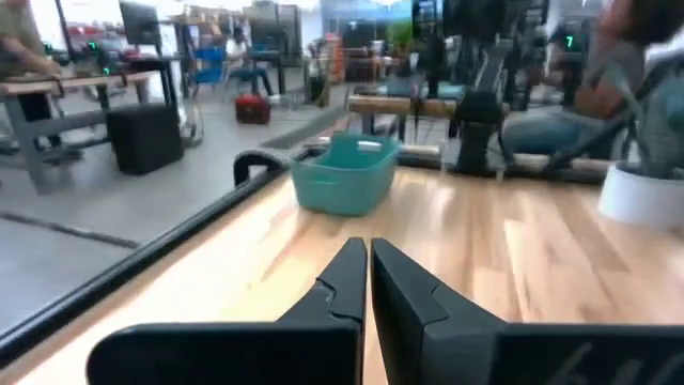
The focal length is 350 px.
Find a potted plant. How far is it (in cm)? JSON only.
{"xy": [642, 193], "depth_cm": 47.7}
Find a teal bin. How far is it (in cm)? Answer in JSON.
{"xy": [343, 181], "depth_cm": 49.0}
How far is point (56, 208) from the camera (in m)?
2.47
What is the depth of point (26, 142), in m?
2.72
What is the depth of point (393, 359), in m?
0.08
